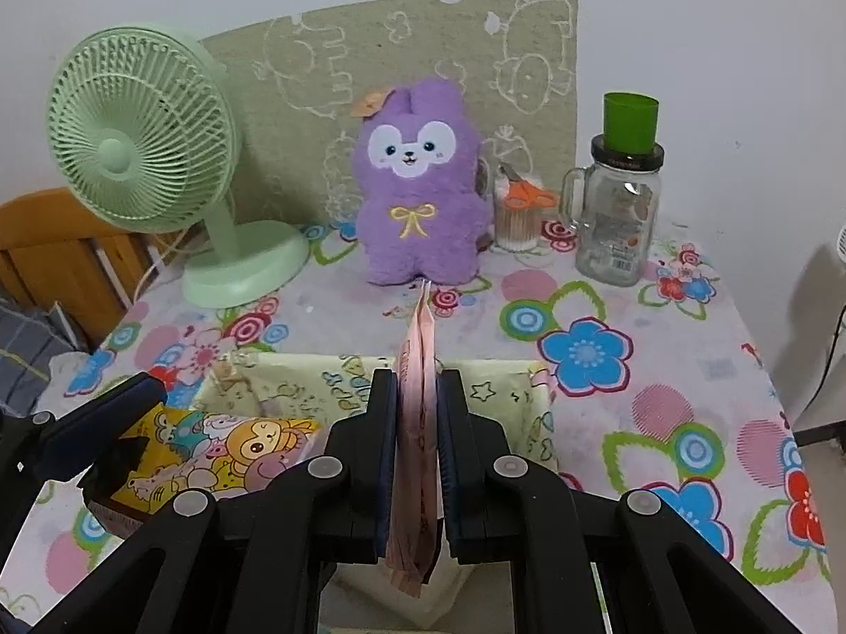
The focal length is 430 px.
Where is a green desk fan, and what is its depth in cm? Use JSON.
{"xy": [144, 135], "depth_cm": 29.9}
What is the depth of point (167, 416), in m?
0.12
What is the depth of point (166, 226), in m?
0.39
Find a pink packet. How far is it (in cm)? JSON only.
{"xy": [412, 536], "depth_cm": 10.2}
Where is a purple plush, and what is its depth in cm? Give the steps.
Position in the image: (424, 217)
Edges: (361, 187), (474, 179)
Size in the image = √((474 - 361)² + (187 - 179)²) = 113 px
Actual size ≈ 11.8 cm
Depth = focal length · actual size / size in the image = 430 · 11.8 / 113 = 44.9 cm
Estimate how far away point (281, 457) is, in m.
0.10
